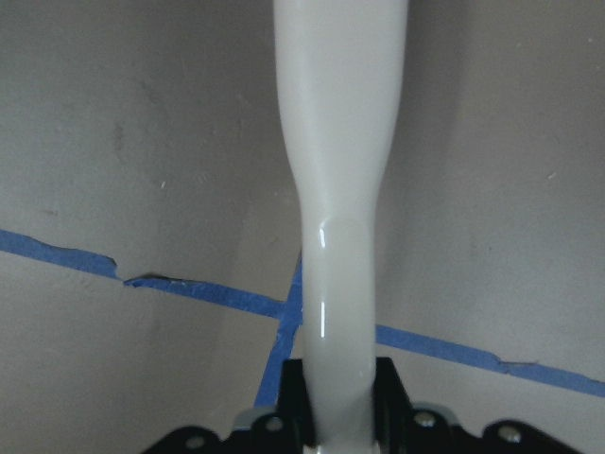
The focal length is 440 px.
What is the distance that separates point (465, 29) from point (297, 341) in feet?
0.513

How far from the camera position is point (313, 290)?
0.133 metres

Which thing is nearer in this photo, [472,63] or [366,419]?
[366,419]

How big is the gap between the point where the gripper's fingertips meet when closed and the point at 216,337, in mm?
76

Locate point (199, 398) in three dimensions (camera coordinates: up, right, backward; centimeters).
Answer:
(-8.8, -5.5, -22.1)

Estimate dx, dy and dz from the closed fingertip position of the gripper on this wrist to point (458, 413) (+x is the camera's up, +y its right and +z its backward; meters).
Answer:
(-0.039, 0.068, -0.069)

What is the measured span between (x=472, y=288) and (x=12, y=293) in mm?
215

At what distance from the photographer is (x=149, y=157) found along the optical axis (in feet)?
0.608

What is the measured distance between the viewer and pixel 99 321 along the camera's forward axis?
20.6cm

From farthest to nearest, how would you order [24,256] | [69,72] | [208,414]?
[208,414], [24,256], [69,72]

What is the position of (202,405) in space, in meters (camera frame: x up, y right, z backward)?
(-0.092, -0.054, -0.222)

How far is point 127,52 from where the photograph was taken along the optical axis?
17.3cm

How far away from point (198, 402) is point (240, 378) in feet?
0.085

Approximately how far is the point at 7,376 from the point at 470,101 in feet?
0.826

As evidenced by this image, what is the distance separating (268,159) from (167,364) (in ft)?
0.371

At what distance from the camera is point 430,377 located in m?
0.222

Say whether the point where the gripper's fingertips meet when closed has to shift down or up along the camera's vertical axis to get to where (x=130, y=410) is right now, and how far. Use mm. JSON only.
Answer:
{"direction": "down", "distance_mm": 35}

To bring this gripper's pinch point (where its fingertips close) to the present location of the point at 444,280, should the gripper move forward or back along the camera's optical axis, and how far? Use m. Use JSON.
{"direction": "forward", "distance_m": 0.047}

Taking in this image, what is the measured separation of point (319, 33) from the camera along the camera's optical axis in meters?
0.120

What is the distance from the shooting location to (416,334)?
214mm

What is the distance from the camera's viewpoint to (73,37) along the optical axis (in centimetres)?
17.1

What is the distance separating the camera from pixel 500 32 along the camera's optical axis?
0.176 meters

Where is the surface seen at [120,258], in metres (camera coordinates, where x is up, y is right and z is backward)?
(-0.016, -0.085, -0.198)

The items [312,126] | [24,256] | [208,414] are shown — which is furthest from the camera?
[208,414]

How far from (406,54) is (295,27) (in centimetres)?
7.2

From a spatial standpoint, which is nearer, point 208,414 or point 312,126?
point 312,126
